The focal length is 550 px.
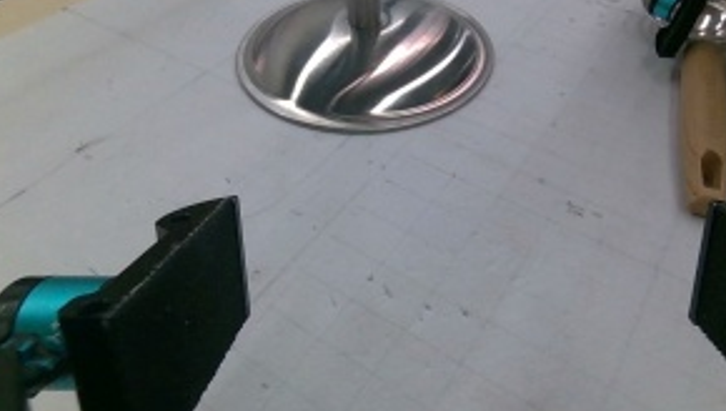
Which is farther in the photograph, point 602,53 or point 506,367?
point 602,53

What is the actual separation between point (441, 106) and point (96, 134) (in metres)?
0.173

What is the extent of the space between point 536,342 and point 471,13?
233mm

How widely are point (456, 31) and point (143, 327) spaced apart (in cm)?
29.4

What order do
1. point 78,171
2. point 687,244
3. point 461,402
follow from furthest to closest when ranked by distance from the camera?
point 78,171 → point 687,244 → point 461,402

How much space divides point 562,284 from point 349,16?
0.624 feet

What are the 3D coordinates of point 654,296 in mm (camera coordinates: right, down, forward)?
(114, 36, 202)

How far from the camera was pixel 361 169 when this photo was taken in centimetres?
25.7

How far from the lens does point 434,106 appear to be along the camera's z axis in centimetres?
28.1

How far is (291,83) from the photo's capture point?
29.5 cm

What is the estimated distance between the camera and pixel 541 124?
27.2 centimetres

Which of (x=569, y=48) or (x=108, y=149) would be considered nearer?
(x=108, y=149)

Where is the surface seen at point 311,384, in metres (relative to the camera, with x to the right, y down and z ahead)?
(-0.017, 0.061, 0.188)

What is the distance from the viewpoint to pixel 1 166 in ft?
0.881

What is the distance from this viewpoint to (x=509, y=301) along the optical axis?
0.205 meters

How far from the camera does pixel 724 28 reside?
12.27 inches

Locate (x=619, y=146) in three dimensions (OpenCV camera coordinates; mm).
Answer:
(128, -29, 260)

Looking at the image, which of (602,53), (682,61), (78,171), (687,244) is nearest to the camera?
(687,244)

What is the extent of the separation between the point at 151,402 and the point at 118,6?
35.7cm

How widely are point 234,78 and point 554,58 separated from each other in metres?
0.185

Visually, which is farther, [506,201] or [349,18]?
[349,18]

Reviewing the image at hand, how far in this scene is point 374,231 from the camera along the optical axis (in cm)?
23.1

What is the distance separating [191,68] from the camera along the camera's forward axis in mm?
317
